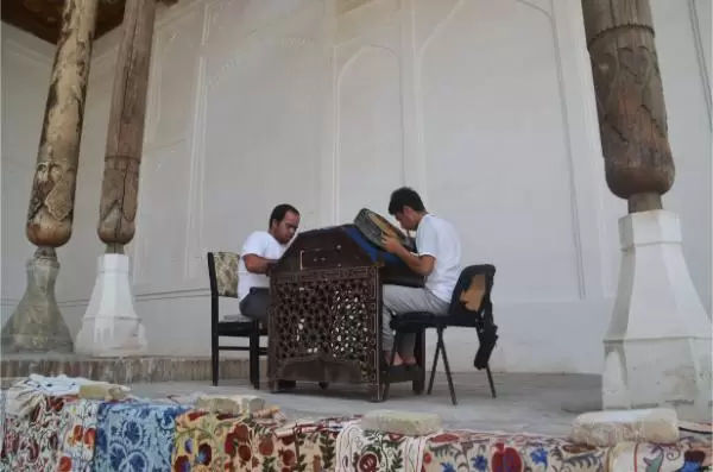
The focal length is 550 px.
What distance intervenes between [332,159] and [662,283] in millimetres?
4490

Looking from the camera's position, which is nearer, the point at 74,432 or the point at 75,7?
the point at 74,432

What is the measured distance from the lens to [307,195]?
618 cm

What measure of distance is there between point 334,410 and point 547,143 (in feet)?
11.5

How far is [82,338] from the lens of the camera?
4395mm

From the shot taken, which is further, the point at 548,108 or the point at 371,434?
the point at 548,108

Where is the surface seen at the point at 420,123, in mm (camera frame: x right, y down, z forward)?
(640, -1136, 5562)

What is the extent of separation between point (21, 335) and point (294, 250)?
2.83 meters

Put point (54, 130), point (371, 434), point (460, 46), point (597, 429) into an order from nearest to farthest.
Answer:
point (597, 429)
point (371, 434)
point (54, 130)
point (460, 46)

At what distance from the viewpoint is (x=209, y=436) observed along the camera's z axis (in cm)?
174

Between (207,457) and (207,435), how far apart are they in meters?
0.06

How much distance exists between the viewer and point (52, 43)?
31.7 feet

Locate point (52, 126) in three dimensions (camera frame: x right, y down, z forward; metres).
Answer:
(-2.51, -0.90, 4.57)

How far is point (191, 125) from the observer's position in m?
7.61

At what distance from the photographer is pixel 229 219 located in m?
6.88

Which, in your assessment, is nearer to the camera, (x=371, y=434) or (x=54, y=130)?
(x=371, y=434)

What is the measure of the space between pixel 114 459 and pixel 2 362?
6.79ft

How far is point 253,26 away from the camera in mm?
7254

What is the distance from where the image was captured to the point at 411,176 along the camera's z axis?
548 cm

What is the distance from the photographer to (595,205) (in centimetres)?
448

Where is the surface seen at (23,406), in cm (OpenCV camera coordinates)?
(-140, 71, 232)

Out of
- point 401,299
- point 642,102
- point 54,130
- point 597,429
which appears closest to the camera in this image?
point 597,429

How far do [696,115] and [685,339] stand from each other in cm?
314
